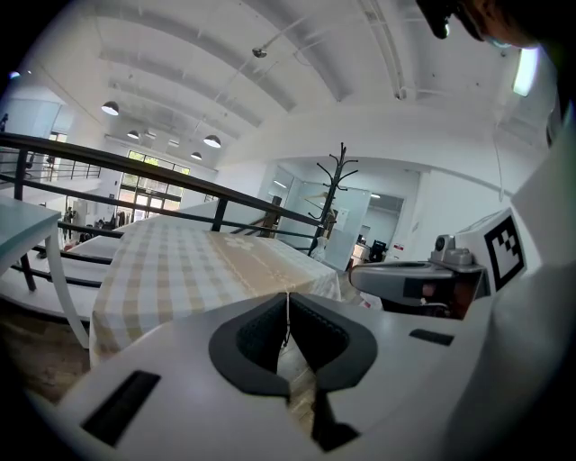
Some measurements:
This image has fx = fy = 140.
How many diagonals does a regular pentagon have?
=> A regular pentagon has five diagonals.
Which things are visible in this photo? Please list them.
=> The photo shows a checked tablecloth, a dark railing, a coat stand, hanging lamps, a white table and black gripper jaws.
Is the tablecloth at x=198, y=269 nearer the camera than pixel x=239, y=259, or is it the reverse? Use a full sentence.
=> Weighing the tablecloth at x=198, y=269 against pixel x=239, y=259 for camera distance, the nearer is the tablecloth at x=198, y=269.
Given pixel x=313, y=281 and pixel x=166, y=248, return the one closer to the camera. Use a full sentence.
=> Out of pixel x=313, y=281 and pixel x=166, y=248, closest to the camera is pixel x=166, y=248.
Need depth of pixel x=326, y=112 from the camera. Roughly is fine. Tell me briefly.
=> From the lens, pixel x=326, y=112 is about 242 centimetres away.
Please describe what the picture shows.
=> A wide-angle view from a gripper shows a cloth-covered table beside a railing in a bright white interior with an arched, beamed ceiling.
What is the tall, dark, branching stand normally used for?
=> Hanging coats and hats.
